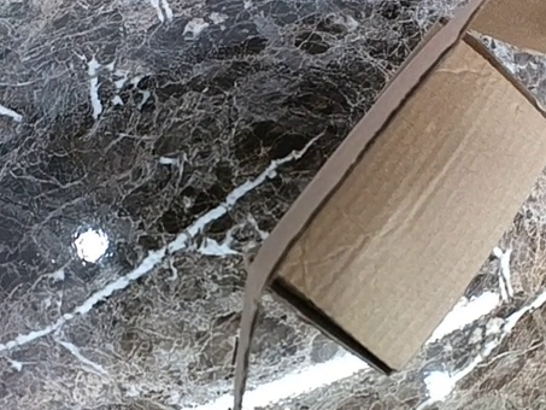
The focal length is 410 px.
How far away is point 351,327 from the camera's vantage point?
0.399ft

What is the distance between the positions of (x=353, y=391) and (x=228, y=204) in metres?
0.13

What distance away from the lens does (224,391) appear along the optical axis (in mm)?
220

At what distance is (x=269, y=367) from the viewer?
8.71 inches

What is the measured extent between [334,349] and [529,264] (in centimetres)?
13.7

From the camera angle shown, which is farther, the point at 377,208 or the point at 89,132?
the point at 89,132

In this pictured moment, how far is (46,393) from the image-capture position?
0.708 feet

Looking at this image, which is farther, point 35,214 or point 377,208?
point 35,214

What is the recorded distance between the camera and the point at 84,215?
222 millimetres

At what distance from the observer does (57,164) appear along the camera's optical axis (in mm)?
223

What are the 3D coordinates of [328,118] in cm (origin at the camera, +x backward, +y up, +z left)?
(-22.9, 4.8, -3.2)

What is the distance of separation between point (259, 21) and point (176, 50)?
0.05 metres

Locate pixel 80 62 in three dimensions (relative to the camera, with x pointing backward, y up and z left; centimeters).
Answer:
(-22.7, 8.9, 11.8)

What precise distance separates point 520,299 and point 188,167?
22.0cm

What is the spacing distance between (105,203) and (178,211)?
44 mm

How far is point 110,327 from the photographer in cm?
22.0

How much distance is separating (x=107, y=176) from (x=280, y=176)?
0.10m

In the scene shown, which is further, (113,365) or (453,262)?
(113,365)

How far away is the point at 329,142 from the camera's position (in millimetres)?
228

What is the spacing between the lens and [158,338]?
220 millimetres

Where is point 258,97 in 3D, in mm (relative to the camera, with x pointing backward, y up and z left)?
(-229, 61, 8)
